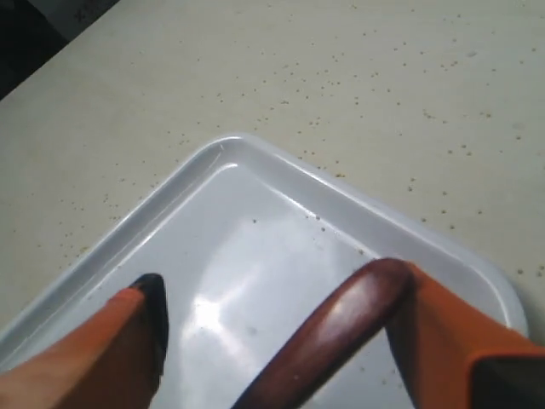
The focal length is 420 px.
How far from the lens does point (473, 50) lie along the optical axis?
21.9 cm

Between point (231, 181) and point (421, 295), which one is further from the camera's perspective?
point (231, 181)

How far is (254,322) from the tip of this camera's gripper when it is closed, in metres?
0.06

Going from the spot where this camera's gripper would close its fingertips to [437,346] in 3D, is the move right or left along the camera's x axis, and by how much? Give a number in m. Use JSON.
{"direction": "right", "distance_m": 0.033}

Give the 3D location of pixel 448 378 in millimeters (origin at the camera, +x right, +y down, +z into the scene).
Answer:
(35, 38, 84)

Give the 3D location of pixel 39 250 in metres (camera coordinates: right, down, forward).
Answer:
(-0.151, 0.042, 0.277)

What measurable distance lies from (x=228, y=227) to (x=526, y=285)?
0.13 m

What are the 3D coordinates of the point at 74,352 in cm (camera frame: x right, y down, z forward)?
(-3.6, 3.1, 7.8)

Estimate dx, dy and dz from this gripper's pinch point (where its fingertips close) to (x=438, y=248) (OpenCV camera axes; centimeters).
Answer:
(5.8, -1.2, 3.0)

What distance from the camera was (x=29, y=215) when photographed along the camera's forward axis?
1.020ft

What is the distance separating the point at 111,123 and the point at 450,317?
12.66 inches

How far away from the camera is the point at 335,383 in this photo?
0.477 feet

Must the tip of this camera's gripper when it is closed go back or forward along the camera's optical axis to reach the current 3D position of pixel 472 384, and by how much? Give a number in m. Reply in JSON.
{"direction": "back", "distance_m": 0.046}

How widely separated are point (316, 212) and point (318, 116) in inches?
2.74

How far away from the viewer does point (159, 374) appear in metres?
0.11

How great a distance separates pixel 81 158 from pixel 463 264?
291mm

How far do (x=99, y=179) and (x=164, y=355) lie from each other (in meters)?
0.21

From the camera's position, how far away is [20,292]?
0.26 meters

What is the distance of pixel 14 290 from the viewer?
10.23 inches

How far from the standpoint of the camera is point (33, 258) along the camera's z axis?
0.898 ft

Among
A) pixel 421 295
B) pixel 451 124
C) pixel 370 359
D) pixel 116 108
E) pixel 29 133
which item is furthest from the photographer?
pixel 29 133

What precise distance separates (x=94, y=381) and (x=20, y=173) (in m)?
0.34

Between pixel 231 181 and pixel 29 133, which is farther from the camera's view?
pixel 29 133

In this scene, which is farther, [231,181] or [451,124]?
[231,181]

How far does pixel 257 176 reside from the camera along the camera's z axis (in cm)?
22.7

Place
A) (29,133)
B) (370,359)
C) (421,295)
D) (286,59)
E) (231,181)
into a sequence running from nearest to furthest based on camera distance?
(421,295) < (370,359) < (231,181) < (286,59) < (29,133)

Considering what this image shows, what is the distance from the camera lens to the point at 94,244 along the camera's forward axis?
0.24 metres
